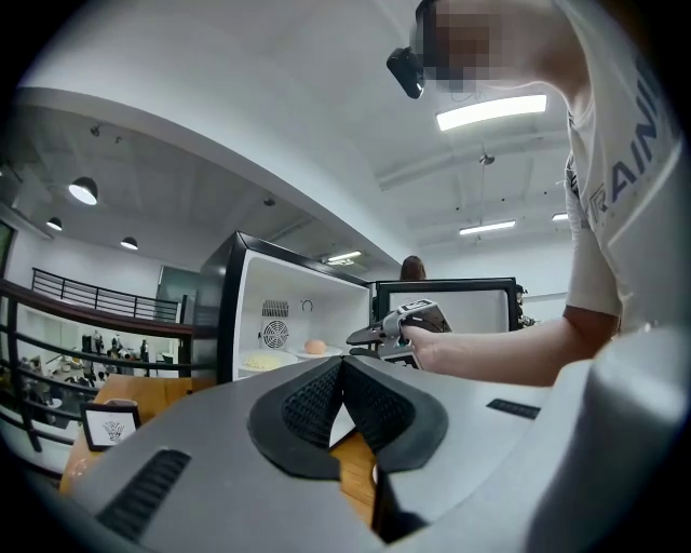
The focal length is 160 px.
### Check the photo: how much farther is the spot at pixel (478, 260) than the spot at pixel (392, 162)? Round it.
Approximately 1.2 m.

### Let me know the depth of the spot at pixel (472, 232). Round it.
Approximately 2.9 m.

### Camera-to-spot at pixel (279, 193) range? Round it.
Approximately 1.3 m.

